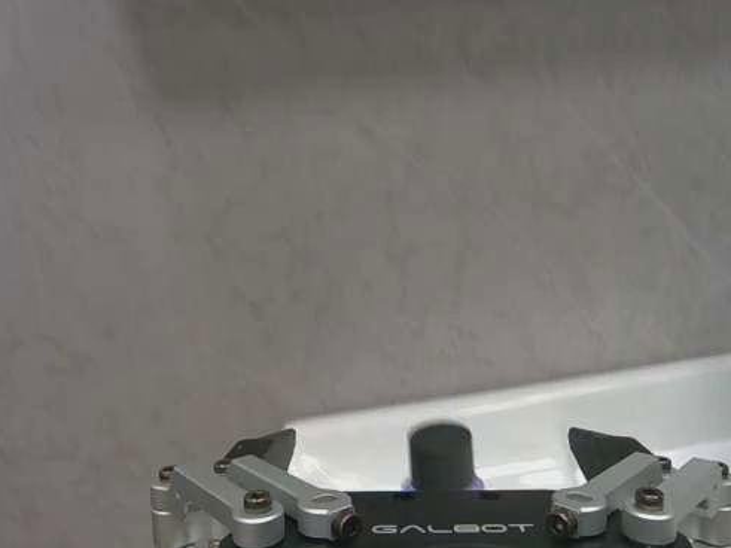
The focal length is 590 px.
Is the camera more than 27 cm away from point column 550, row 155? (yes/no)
Yes.
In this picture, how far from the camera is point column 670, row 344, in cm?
47.0 cm.
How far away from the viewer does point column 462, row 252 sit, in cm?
43.5 cm.
